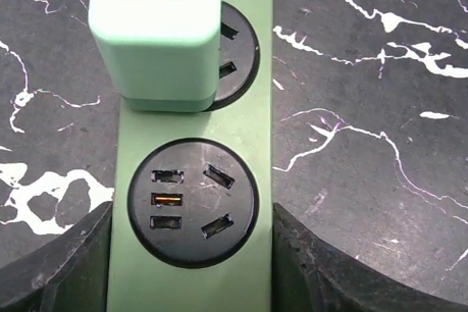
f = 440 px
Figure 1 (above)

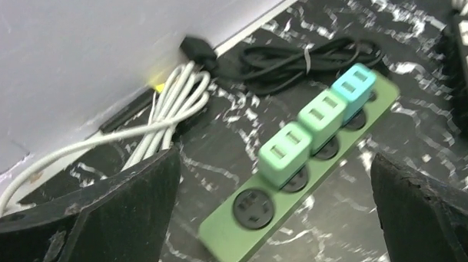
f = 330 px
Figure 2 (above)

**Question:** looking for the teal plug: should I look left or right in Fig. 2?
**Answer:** right

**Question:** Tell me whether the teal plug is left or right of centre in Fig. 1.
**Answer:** left

